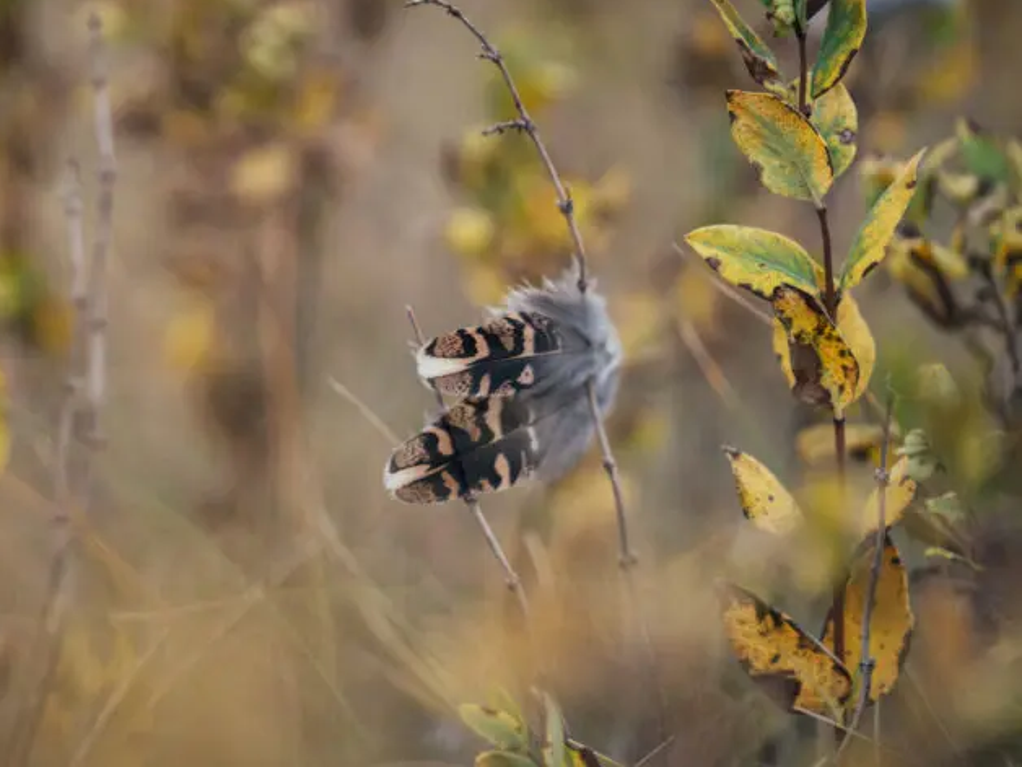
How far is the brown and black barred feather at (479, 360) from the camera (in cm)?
150.1
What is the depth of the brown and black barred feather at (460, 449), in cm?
150.6
